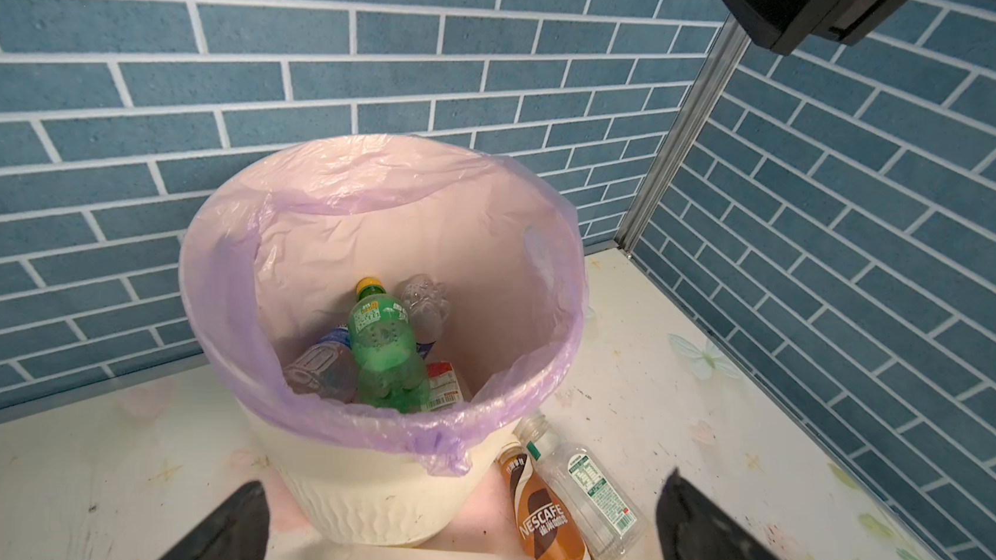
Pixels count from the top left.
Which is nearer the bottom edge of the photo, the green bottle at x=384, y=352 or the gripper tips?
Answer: the gripper tips
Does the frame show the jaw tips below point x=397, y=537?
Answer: no
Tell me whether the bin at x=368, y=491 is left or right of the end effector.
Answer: left
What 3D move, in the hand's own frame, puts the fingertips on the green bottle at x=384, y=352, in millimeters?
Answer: left: 66 millimeters; down: 142 millimeters; forward: 233 millimeters
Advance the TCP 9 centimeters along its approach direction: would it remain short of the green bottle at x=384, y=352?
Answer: yes
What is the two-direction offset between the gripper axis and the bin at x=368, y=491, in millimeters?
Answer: left: 55 millimeters; down: 140 millimeters
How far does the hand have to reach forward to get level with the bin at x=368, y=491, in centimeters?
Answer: 10.1 centimeters
